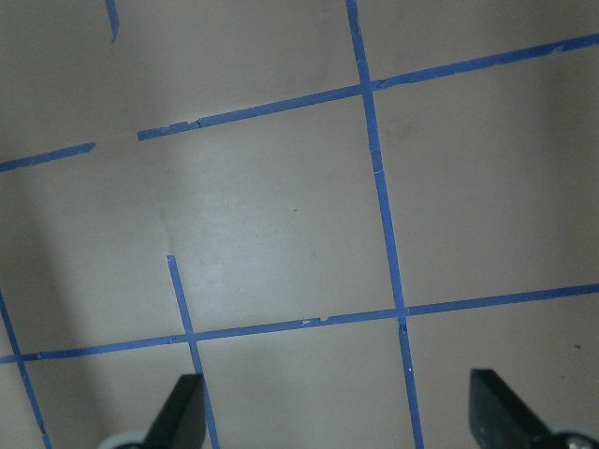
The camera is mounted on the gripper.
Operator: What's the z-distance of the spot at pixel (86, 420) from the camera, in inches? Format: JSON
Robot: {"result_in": 22.0}
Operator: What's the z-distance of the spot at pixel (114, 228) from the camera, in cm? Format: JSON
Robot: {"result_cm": 50.0}
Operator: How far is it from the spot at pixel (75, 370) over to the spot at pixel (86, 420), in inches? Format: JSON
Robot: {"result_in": 2.8}
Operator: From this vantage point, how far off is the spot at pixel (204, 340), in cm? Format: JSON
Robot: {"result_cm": 51.3}
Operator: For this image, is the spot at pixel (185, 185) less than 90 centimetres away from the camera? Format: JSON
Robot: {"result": true}
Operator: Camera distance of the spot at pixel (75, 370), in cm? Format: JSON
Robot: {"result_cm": 54.7}
